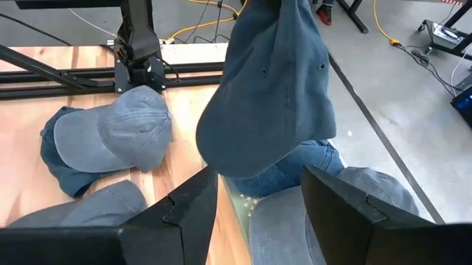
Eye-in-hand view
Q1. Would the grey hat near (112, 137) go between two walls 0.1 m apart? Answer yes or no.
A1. no

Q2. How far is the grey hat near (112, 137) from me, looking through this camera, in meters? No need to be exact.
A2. That's 0.48 m.

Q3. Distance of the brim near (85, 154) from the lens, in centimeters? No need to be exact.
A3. Maybe 47 cm.

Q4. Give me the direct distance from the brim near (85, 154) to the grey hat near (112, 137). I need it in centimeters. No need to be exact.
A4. About 6 cm.

